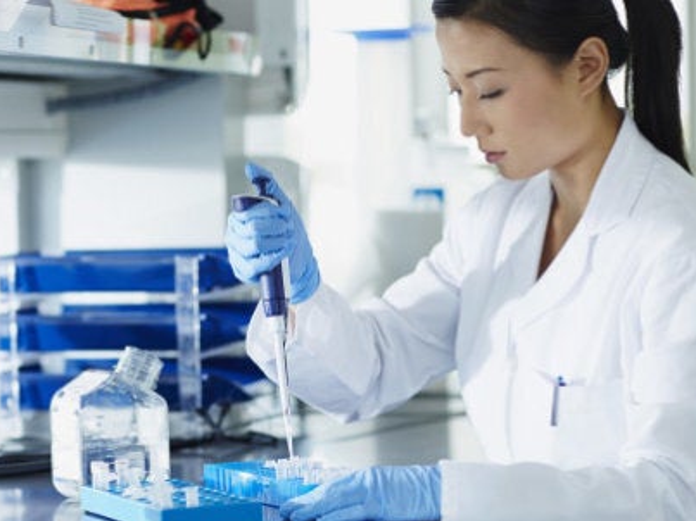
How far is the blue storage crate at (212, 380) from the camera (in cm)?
250.6
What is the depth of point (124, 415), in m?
2.109
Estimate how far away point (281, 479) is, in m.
1.870
